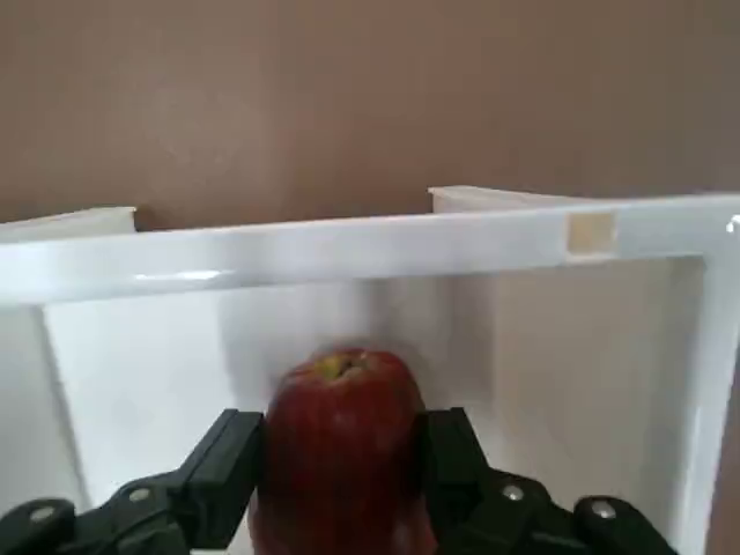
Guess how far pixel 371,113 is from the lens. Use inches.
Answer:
The camera is 7.1in from pixel 371,113.
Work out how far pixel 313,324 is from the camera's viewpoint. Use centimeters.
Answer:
About 19.8cm from the camera.
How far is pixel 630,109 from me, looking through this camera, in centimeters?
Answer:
It's roughly 19.1cm from the lens.
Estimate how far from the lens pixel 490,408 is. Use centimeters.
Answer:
The camera is 21.5cm from pixel 490,408.
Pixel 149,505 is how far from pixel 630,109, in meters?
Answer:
Estimated: 0.222m.
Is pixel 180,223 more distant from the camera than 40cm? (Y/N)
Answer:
N
